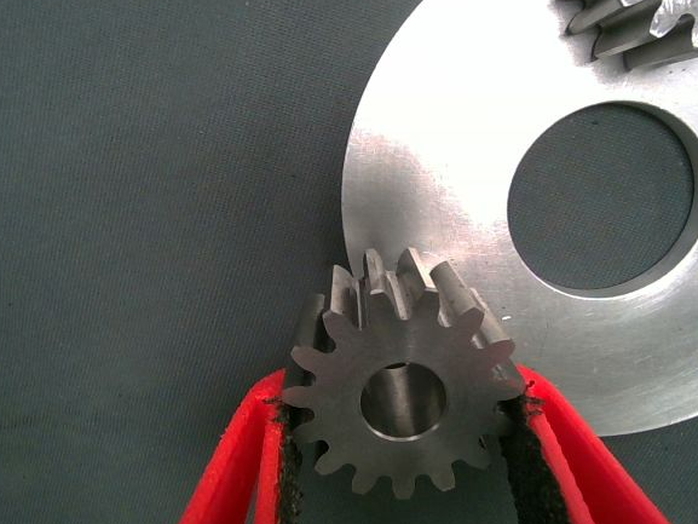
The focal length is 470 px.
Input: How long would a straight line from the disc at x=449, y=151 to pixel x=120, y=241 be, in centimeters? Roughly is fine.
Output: Approx. 8 centimeters.
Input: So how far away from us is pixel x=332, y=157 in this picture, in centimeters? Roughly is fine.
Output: Approx. 11 centimeters.
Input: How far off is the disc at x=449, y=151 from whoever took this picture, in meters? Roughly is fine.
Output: Approx. 0.11 meters.
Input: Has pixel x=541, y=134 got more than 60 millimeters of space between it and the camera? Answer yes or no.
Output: Yes.
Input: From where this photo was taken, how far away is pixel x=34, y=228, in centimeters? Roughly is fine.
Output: Approx. 12 centimeters.
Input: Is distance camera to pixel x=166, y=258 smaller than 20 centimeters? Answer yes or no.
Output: Yes.
